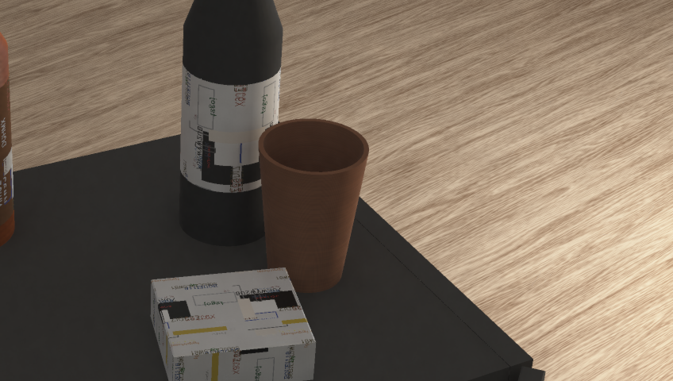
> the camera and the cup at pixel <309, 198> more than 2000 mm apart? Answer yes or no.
No.
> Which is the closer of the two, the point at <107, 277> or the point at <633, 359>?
The point at <107, 277>.
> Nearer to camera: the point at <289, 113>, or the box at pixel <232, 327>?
The box at pixel <232, 327>.
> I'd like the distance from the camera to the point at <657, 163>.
2176 mm.
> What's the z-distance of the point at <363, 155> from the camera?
986 mm.
